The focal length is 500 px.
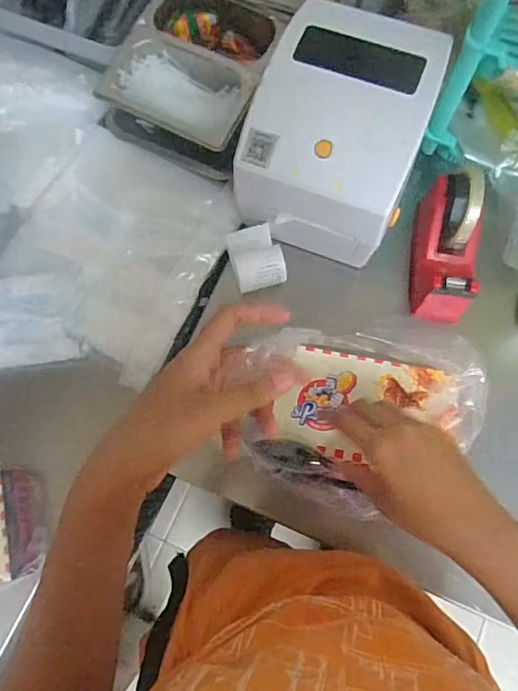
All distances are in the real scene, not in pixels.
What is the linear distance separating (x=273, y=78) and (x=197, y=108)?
0.417 ft

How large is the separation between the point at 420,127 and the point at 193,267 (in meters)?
0.293

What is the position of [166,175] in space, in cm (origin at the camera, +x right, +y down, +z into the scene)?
(-11.7, -21.5, 63.5)

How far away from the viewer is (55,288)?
59.1 cm

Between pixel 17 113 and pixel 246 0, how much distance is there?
317 millimetres

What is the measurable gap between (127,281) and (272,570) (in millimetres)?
369

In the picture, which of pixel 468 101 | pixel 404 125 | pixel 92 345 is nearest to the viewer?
pixel 404 125

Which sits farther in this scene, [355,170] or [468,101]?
[468,101]

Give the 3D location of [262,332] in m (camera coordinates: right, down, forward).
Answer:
(0.003, -0.009, 0.339)

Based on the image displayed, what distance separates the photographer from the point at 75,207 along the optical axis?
2.060ft

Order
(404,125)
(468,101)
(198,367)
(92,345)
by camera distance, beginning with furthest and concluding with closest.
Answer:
(468,101)
(92,345)
(404,125)
(198,367)

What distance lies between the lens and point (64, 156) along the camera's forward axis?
2.069 feet

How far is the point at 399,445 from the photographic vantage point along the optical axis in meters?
0.355

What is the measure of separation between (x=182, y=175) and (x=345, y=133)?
0.230m

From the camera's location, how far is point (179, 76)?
2.028 feet

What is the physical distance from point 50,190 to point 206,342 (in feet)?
1.396

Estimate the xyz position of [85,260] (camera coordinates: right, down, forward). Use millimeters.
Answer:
(-210, -103, 608)

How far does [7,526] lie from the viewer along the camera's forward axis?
0.505 meters

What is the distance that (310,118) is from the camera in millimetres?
495

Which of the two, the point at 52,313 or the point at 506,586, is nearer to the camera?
the point at 506,586

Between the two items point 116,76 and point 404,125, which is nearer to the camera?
point 404,125

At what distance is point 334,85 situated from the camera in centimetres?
49.8

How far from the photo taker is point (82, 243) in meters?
0.618
